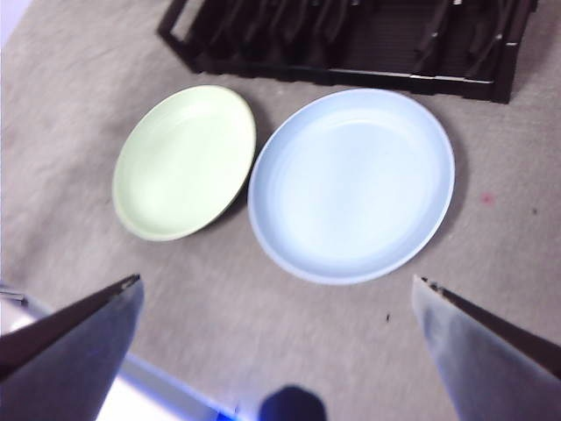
Input: Does the TCP fall short of the green plate at pixel (185, 161) after 0.16 meters along its heading? Reply YES or NO.
Output: YES
Input: How far from the tips of my gripper is the blue plate at pixel (352, 184) (m)?
Output: 0.289 meters
Input: If I wanted my jaws lined up with the green plate at pixel (185, 161), how far would I slide sideways (m)?
Output: left 0.129 meters
